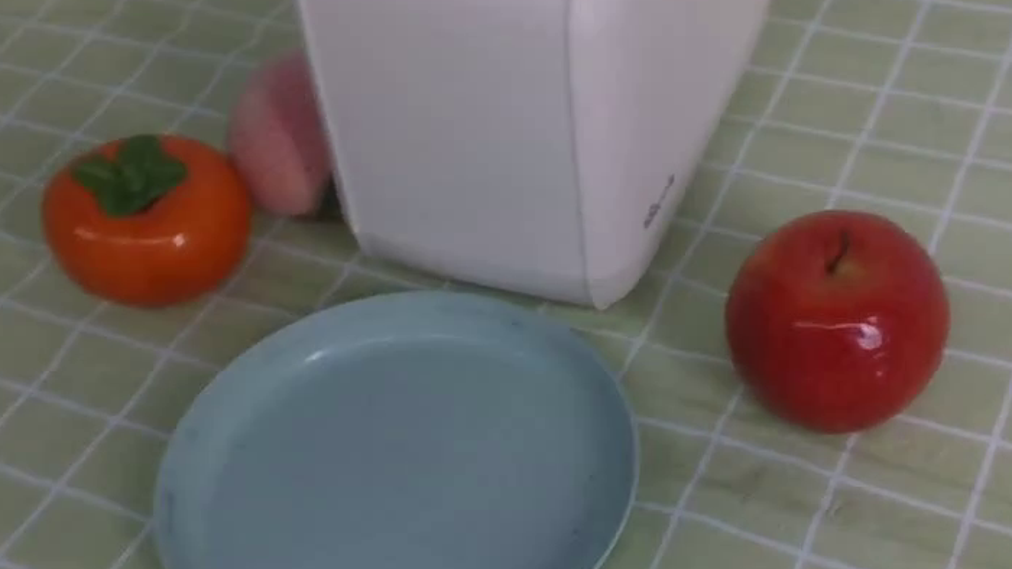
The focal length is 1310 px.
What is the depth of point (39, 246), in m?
0.649
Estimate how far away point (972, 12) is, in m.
0.677
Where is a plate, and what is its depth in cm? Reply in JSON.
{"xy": [396, 481], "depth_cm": 52.2}
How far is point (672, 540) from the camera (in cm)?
49.0
